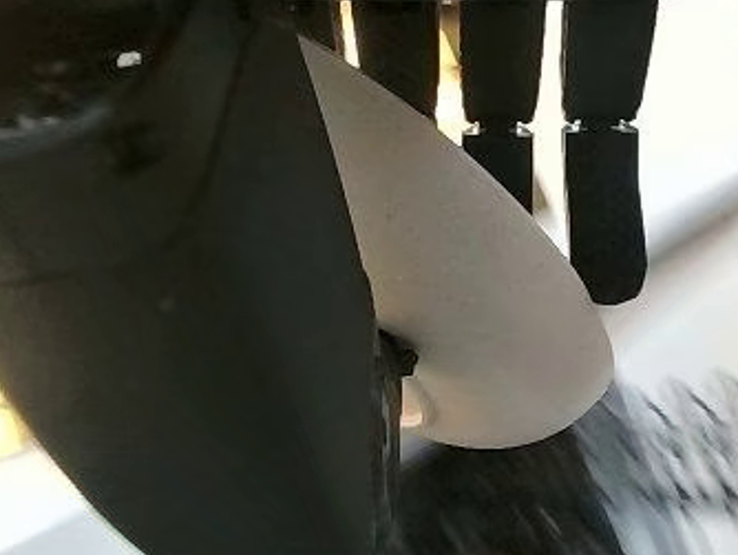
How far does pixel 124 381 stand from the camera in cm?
5.8

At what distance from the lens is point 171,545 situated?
0.261 ft

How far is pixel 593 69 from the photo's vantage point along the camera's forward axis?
126 mm

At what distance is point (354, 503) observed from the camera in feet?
0.245

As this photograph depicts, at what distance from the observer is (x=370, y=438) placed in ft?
0.246

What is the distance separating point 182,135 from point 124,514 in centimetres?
4.6

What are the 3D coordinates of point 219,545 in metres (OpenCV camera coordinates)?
(-0.017, 0.030, 0.079)

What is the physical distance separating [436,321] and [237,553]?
5.1cm

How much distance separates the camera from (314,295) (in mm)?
63

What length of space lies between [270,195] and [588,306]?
0.253 ft

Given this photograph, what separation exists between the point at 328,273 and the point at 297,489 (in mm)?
23

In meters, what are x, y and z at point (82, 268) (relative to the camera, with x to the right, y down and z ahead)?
(-0.020, -0.001, 0.049)

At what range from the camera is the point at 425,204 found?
9.6 cm

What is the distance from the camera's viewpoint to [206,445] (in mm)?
65

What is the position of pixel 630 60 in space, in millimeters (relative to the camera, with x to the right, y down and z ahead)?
(50, -42, 124)

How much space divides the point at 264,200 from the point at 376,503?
42 mm

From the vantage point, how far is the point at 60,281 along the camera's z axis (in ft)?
0.166
